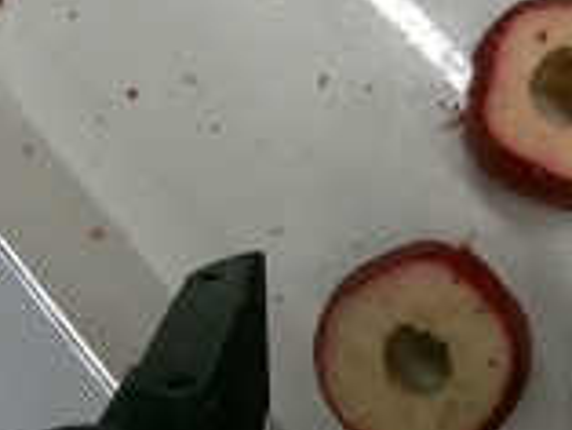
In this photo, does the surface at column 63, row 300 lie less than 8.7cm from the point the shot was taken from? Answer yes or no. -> No.
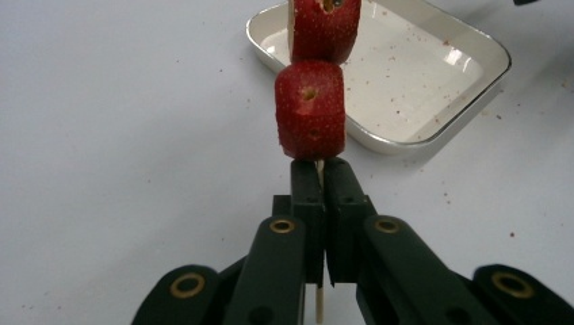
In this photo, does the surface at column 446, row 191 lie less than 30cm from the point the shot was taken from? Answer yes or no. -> Yes.
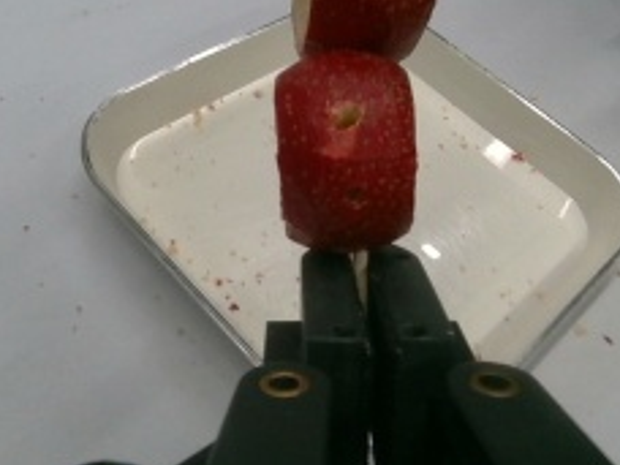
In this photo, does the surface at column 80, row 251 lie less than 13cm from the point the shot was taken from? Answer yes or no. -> No.
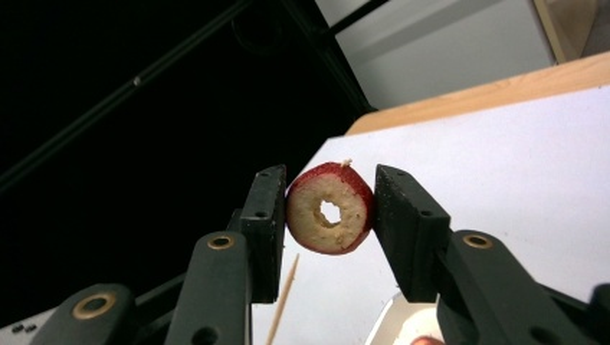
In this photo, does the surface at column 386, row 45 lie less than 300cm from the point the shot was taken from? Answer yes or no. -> Yes.
